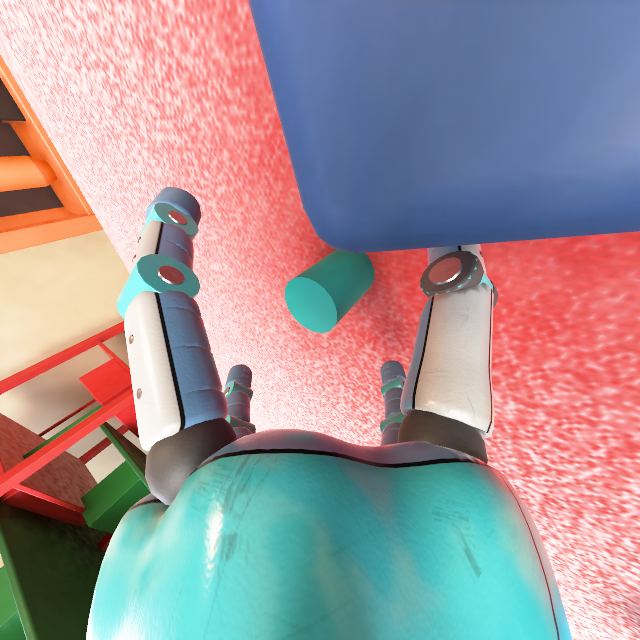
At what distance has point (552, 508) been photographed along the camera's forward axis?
176 mm

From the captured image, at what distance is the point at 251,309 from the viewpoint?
26.4cm

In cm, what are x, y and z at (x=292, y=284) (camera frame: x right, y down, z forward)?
(-1.5, -2.0, 12.7)

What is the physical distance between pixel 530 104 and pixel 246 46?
0.580ft

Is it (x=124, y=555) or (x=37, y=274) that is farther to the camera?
(x=37, y=274)

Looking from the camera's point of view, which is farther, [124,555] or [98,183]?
[98,183]

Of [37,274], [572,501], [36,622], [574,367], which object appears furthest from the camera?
[37,274]

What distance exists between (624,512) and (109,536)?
8.904ft

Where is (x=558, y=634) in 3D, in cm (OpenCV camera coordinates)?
(2.9, 3.8, 2.8)

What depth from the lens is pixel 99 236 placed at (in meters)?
1.819

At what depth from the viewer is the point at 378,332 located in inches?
6.97

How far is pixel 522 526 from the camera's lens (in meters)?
0.032

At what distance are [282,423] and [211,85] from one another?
0.439 meters

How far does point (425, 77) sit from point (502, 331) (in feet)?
0.482

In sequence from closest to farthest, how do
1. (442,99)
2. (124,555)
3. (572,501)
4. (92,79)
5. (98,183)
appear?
(442,99) → (124,555) → (572,501) → (92,79) → (98,183)

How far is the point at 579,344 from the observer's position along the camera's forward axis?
4.37 inches

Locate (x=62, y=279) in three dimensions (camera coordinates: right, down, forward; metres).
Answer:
(-1.940, -0.305, 1.728)

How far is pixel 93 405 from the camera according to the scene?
85.99 inches

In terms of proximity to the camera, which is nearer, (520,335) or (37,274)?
(520,335)

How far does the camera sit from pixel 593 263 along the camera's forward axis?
9.4 cm

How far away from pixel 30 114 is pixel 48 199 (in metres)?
0.437

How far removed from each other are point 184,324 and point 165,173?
0.244m

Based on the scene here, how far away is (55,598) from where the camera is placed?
3.456 ft
